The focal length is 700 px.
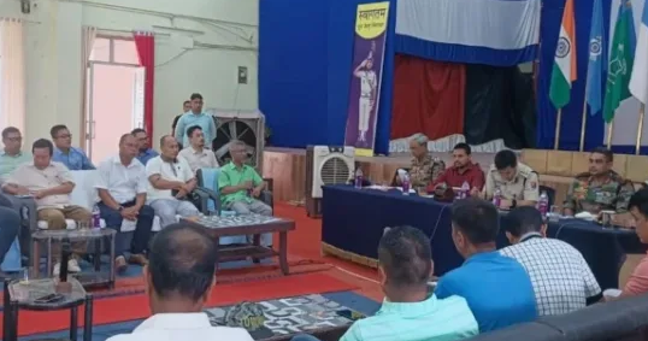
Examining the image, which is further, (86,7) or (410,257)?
(86,7)

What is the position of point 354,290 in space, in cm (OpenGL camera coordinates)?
(22, -86, -503)

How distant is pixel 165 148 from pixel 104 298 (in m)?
1.78

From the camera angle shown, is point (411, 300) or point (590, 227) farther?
point (590, 227)

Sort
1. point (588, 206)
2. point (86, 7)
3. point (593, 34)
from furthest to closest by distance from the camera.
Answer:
point (86, 7)
point (593, 34)
point (588, 206)

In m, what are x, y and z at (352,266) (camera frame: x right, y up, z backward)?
(0.24, -0.81, -5.89)

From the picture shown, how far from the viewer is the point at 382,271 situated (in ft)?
6.58

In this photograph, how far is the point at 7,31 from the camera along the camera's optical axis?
8.72 meters

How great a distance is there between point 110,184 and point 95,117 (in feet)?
15.3

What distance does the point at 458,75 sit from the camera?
10.3m

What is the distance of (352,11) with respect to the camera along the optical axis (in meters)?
9.09

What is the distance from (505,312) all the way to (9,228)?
3894 millimetres

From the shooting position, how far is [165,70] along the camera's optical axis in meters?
10.2

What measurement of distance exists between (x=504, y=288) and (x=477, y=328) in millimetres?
309

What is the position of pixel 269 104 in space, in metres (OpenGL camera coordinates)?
(-0.88, 1.06, -11.16)

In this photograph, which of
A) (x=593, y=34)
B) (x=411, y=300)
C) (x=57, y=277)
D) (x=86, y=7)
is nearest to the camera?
(x=411, y=300)

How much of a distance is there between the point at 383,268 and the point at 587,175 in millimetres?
3826

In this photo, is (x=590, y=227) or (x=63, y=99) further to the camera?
(x=63, y=99)

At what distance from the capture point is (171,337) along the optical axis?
1.46 m

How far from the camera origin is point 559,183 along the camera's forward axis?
7.52m

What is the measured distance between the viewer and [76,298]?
10.1ft

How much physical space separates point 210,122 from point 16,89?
252cm

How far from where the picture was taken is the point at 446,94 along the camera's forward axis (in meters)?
10.2
